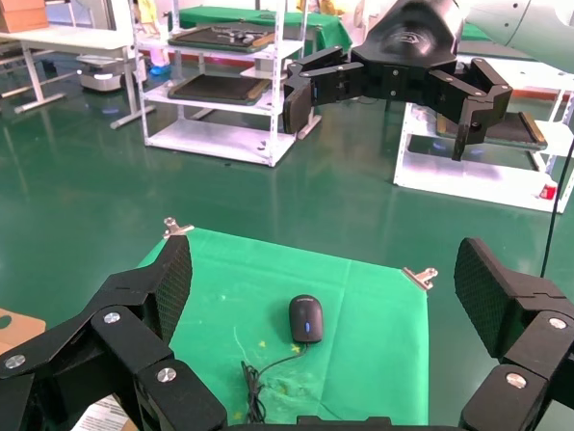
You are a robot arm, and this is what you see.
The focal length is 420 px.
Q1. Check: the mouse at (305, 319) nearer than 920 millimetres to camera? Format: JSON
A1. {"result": true}

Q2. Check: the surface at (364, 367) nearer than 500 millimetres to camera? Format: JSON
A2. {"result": false}

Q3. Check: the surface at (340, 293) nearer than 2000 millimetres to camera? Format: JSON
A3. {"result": true}

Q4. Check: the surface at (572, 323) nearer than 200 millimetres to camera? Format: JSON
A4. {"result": true}

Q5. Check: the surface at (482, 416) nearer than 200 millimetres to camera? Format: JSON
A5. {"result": true}

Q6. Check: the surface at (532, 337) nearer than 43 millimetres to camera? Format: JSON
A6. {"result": false}

